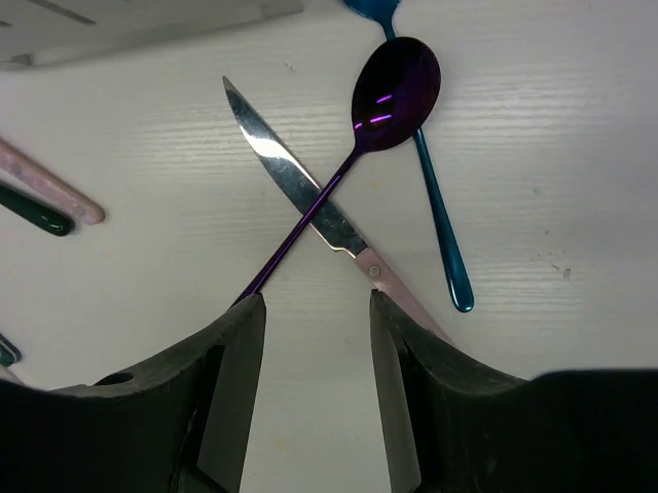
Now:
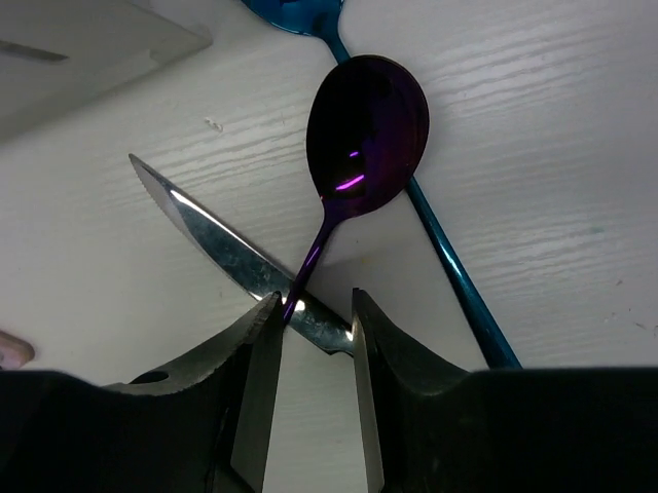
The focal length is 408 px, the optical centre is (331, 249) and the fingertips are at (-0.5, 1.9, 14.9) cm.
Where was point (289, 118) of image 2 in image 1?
[344, 73]
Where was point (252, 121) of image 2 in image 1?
[318, 70]
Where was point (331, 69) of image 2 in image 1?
[381, 43]
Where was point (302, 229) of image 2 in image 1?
[335, 154]
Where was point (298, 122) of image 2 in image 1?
[350, 78]
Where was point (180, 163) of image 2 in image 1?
[259, 90]
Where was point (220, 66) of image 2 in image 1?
[305, 27]
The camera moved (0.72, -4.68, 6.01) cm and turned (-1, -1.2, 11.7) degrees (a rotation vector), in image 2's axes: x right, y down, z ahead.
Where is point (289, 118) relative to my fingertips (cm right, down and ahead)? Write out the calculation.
Match in image 1: (344, 73)
Lens distortion: small
Without the rotation = (344, 73) rotated by (1, 1.2, -11.7) degrees = (316, 65)
Parallax in y = 65 − 118 = -53 px
Pixels from centre = 65 − 249 = -184 px
Depth = (focal length × move down − pixels from centre × move ahead) / parallax = (408 × (-4.68) − (-184) × 6.01) / (-53) = (-1909.44 − (-1105.84)) / (-53) = -803.6 / (-53) = 15.2 cm
Right of the camera = (x − centre x) × depth / focal length = (289 − 331) × 15.2 / 408 = -1.6 cm
Down from the camera = (y − centre y) × depth / focal length = (118 − 249) × 15.2 / 408 = -4.9 cm
From the fingertips = (right, down, depth) − fingertips = (-1.6, -4.9, 15.2) − (-0.5, 1.9, 14.9) = (-1.1, -6.8, 0.3) cm
Would the fingertips close on that exact spot? no
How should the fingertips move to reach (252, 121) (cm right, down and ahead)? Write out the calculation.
Match in image 1: (318, 70)
Lens distortion: small
Without the rotation = (318, 70) rotated by (1, 1.2, -11.7) degrees = (289, 67)
Parallax in y = 67 − 121 = -54 px
Pixels from centre = 67 − 249 = -182 px
Depth = (focal length × move down − pixels from centre × move ahead) / parallax = (408 × (-4.68) − (-182) × 6.01) / (-54) = (-1909.44 − (-1093.82)) / (-54) = -815.62 / (-54) = 15.1 cm
Right of the camera = (x − centre x) × depth / focal length = (252 − 331) × 15.1 / 408 = -2.9 cm
Down from the camera = (y − centre y) × depth / focal length = (121 − 249) × 15.1 / 408 = -4.7 cm
From the fingertips = (right, down, depth) − fingertips = (-2.9, -4.7, 15.1) − (-0.5, 1.9, 14.9) = (-2.4, -6.6, 0.2) cm
Would the fingertips close on that exact spot? no
